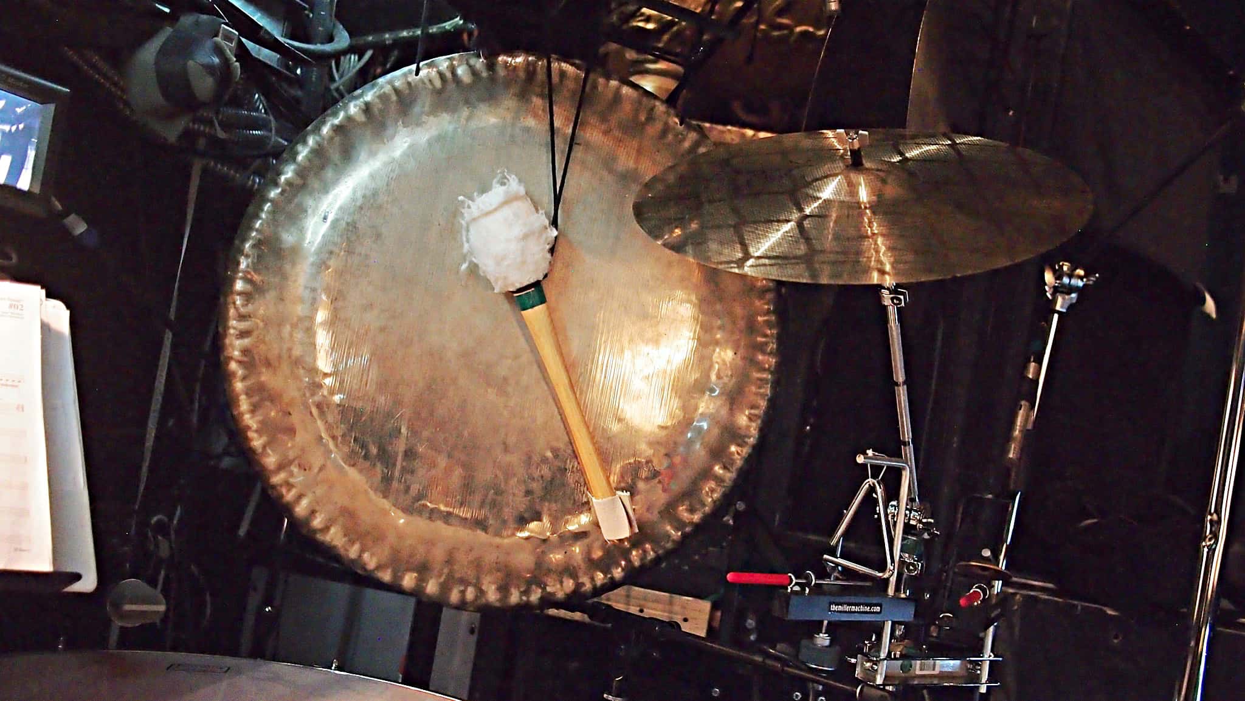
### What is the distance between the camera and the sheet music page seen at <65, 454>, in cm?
125.1

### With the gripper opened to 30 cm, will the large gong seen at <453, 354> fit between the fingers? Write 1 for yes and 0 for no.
0

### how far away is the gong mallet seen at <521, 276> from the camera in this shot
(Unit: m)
1.225

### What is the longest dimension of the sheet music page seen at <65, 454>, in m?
0.308

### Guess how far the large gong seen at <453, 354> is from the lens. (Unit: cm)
124.7

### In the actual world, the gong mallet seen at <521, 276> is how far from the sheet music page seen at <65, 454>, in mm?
513

